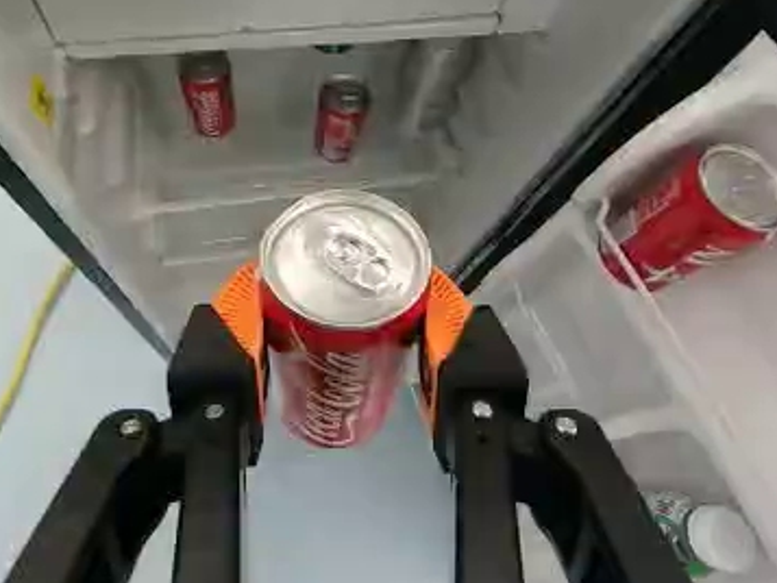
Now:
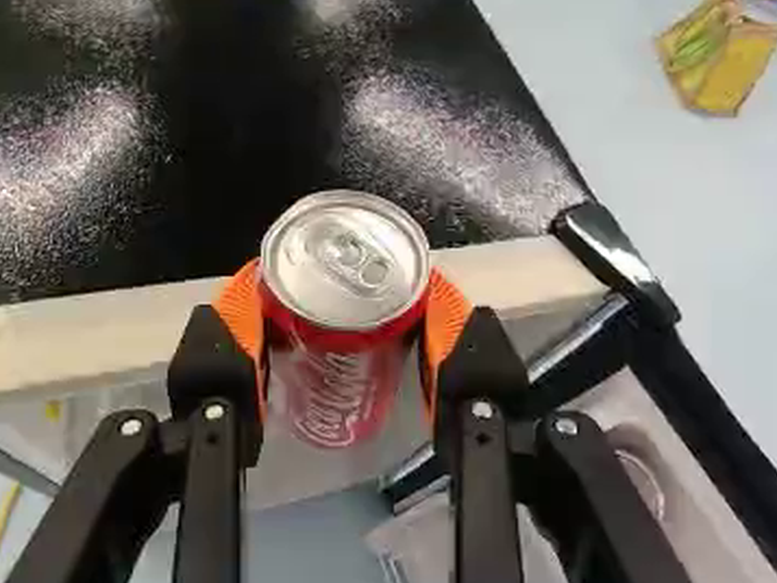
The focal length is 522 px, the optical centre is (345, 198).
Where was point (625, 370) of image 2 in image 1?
[760, 38]
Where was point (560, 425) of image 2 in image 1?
on the gripper
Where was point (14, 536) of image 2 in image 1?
[42, 350]
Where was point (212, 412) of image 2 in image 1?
on the gripper
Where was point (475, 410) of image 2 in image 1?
on the gripper
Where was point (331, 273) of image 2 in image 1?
moved
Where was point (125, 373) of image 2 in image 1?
out of view
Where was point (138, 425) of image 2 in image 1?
on the gripper
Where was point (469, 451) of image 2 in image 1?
on the gripper
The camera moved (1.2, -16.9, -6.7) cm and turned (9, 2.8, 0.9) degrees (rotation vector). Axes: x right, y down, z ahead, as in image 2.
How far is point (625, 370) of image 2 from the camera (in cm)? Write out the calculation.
Same point in image 1: (760, 38)
Lens distortion: small
With the camera's turn undone = (760, 38) rotated by (-9, -2.8, -0.9) degrees = (705, 122)
Parallax in y = 122 - 370 = -248 px
Pixels from centre = 122 - 198 = -76 px
Depth = (focal length * move down - pixels from centre * move ahead) / parallax = (522 * (-16.9) - (-76) * (-6.7)) / (-248) = (-8821.8 - 509.2) / (-248) = -9331 / (-248) = 37.6 cm
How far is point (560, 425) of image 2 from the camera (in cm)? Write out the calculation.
Same point in image 1: it moves with the camera, so can't triangulate
Depth by eye: about 12.4 cm
